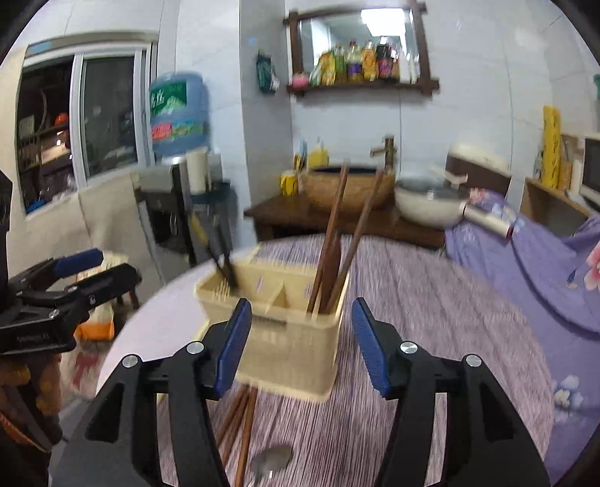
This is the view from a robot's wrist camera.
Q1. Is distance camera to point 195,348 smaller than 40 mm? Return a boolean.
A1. False

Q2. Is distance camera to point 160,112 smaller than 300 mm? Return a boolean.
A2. False

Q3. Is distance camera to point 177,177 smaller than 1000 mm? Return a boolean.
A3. True

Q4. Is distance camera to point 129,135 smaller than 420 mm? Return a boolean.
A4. False

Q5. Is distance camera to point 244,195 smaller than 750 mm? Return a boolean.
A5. False

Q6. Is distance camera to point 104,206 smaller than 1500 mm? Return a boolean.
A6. True

